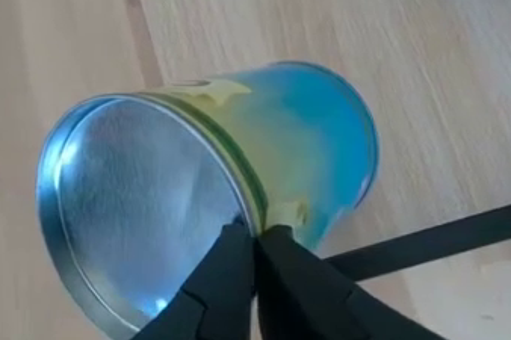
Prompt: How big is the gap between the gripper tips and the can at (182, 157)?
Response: 2.7cm.

